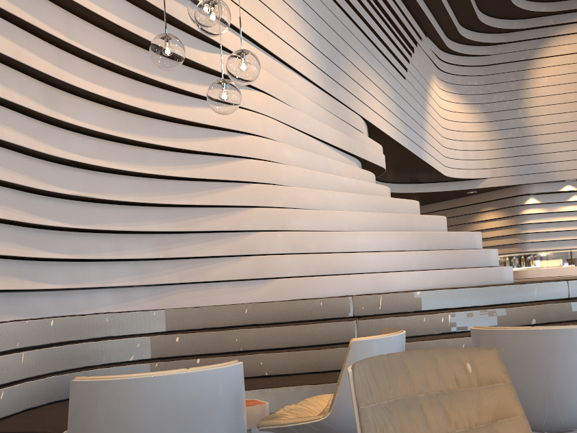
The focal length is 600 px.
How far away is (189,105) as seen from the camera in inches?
165

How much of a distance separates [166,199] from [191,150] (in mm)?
384

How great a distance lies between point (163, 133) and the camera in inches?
160

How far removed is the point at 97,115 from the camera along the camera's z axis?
363 cm

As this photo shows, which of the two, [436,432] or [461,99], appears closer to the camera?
[436,432]

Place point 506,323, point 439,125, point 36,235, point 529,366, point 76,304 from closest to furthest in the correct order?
point 529,366, point 36,235, point 76,304, point 506,323, point 439,125

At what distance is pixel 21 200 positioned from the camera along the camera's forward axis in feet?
10.9

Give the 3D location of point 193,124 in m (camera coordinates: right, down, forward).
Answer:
(-0.66, -0.63, 4.26)

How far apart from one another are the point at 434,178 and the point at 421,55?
2.27 m

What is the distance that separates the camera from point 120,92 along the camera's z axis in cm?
370

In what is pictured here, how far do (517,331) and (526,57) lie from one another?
10422mm

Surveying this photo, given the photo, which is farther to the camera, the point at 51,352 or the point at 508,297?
the point at 508,297

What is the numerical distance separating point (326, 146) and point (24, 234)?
3075 mm

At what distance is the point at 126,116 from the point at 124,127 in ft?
0.26

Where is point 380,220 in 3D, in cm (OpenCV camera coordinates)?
(81, 4, 536)

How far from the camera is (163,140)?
13.3 ft

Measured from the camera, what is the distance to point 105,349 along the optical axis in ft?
13.2

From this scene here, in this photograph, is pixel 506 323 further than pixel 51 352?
Yes

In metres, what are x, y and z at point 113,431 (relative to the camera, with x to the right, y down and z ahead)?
(-0.52, 0.64, 1.75)

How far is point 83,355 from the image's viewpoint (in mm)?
3902

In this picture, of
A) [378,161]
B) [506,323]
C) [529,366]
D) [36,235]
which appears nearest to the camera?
[529,366]

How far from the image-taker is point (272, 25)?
5033 millimetres

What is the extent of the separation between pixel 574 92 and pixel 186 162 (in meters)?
9.62
